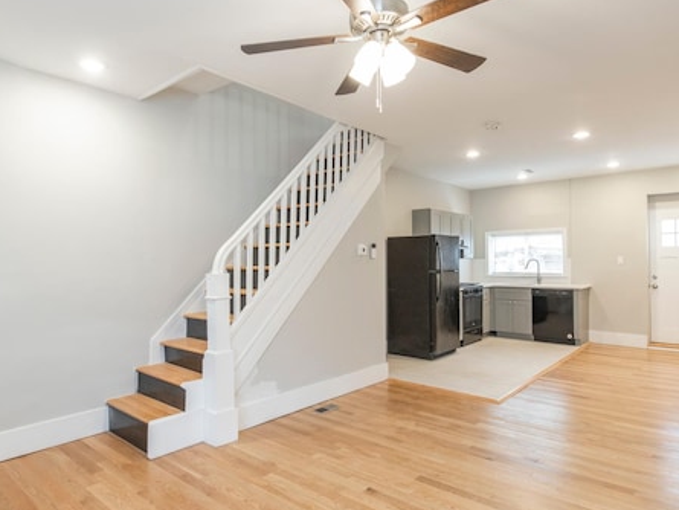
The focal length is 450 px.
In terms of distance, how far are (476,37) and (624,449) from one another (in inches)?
109

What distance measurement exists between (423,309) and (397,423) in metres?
2.24

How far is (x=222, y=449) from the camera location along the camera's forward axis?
2.96 m

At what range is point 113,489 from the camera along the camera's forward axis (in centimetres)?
244

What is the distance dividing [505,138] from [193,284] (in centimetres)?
345

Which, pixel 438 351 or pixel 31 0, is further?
pixel 438 351

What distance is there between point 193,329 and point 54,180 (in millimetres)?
1485

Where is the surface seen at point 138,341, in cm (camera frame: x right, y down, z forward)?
(-158, 68, 351)

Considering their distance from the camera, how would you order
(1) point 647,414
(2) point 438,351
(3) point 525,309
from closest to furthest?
(1) point 647,414 → (2) point 438,351 → (3) point 525,309

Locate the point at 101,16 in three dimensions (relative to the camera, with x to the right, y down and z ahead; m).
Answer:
(-1.25, -1.25, 2.37)

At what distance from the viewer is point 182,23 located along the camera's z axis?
246 centimetres

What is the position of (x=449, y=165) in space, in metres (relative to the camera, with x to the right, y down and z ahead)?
(1.48, -1.19, 6.05)

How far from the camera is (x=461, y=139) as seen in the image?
15.7 ft

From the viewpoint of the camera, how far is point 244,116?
430 cm

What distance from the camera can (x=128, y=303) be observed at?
11.4ft

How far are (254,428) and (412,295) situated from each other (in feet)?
9.22

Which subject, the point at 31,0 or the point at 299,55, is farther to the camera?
the point at 299,55

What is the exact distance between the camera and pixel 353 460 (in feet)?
9.17

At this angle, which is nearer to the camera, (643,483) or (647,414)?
(643,483)

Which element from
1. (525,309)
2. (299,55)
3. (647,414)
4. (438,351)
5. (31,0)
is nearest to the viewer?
(31,0)

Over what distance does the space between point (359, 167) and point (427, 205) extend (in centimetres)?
269

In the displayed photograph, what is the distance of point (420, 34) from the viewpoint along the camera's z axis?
258cm

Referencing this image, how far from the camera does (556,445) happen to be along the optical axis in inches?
119
